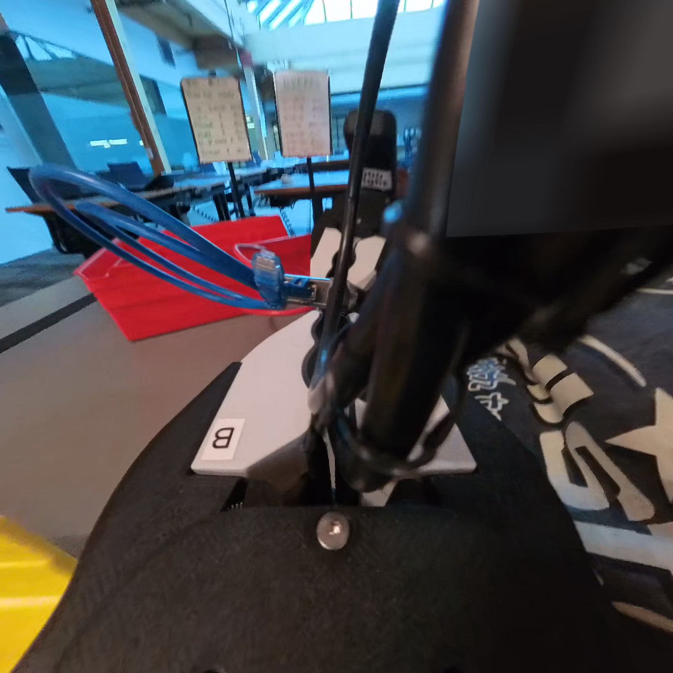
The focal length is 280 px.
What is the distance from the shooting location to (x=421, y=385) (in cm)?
5.1

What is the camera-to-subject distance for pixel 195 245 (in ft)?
0.416

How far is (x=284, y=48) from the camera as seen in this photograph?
480.4cm

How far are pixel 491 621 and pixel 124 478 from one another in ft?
0.236

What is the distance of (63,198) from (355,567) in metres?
3.320

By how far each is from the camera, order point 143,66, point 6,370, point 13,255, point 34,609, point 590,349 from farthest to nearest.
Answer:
point 143,66 → point 13,255 → point 6,370 → point 590,349 → point 34,609

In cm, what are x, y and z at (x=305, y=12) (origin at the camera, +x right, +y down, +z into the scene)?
(-48.9, -516.5, 450.5)

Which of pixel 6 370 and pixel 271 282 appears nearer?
pixel 271 282

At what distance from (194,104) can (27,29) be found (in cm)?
477.5

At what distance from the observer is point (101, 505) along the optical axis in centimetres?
19.5

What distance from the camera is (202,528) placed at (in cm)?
5.0

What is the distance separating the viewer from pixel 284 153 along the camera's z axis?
135.3cm

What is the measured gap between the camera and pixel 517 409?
0.212m

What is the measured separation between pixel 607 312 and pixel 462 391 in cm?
15.6

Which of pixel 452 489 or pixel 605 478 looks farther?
pixel 605 478

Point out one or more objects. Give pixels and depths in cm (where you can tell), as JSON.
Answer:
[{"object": "blue cord", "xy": [145, 233]}, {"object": "black cord", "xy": [360, 145]}, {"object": "switch", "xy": [313, 287], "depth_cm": 17.2}]

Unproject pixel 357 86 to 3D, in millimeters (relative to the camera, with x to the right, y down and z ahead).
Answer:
(363, -4276, 4834)

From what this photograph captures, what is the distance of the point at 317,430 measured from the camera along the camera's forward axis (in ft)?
0.249
